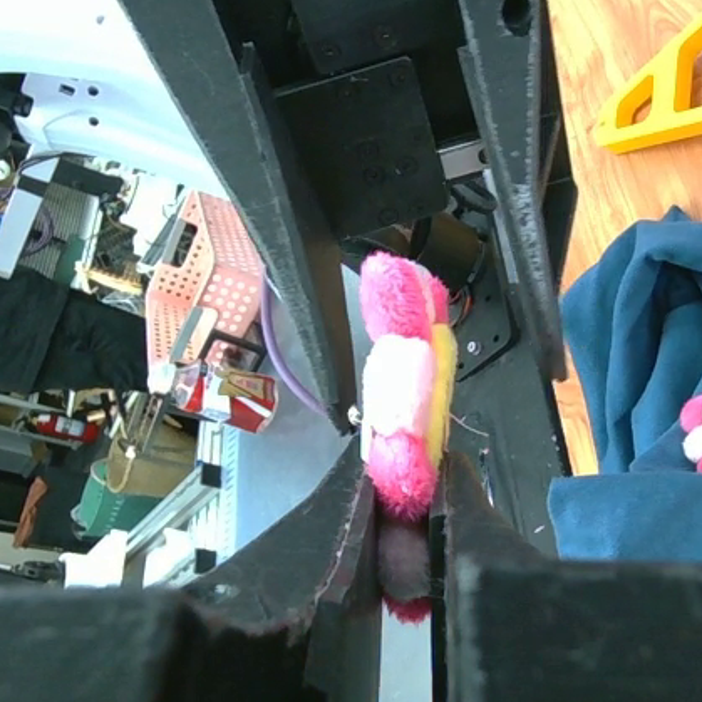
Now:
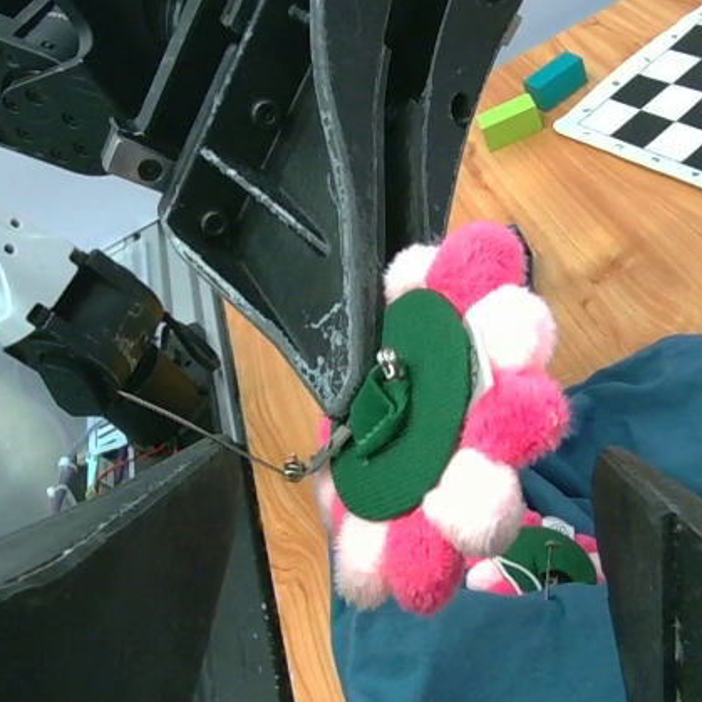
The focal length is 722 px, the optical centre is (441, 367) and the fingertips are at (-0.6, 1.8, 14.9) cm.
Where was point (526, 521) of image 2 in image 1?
out of view
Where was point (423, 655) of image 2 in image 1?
[610, 538]
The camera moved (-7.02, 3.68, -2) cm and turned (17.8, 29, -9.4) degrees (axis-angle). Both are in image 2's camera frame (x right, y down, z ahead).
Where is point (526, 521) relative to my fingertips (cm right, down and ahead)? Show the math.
In image 1: out of view, so can't triangulate
Estimated depth ≈ 30.8 cm
Right of the camera = (x − centre x) × depth ÷ focal length = (526 − 441) × 30.8 ÷ 722 = 3.6 cm
Down from the camera = (y − centre y) × depth ÷ focal length = (521 − 367) × 30.8 ÷ 722 = 6.6 cm
From the fingertips = (right, down, depth) − fingertips = (3.6, 6.6, 30.8) − (-0.6, 1.8, 14.9) = (4.2, 4.8, 15.9) cm
Is that point where the fingertips would close? no
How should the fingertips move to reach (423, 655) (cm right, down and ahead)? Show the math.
In image 1: (610, 538)
Lens distortion: small
Corrected for the turn = (610, 538) rotated by (-17.8, -29, 9.4) degrees = (175, 812)
Shift in x = 175 − 423 = -248 px
Pixels from centre = 175 − 441 = -266 px
Depth = (focal length × move right − pixels from centre × move ahead) ÷ shift = (722 × (-7.02) − (-266) × (-2)) ÷ (-248) = (-5068.44 − 532) ÷ (-248) = -5600.44 ÷ (-248) = 22.6 cm
Right of the camera = (x − centre x) × depth ÷ focal length = (423 − 441) × 22.6 ÷ 722 = -0.6 cm
Down from the camera = (y − centre y) × depth ÷ focal length = (655 − 367) × 22.6 ÷ 722 = 9.0 cm
From the fingertips = (right, down, depth) − fingertips = (-0.6, 9.0, 22.6) − (-0.6, 1.8, 14.9) = (0.0, 7.2, 7.7) cm
Is that point where the fingertips would close? no
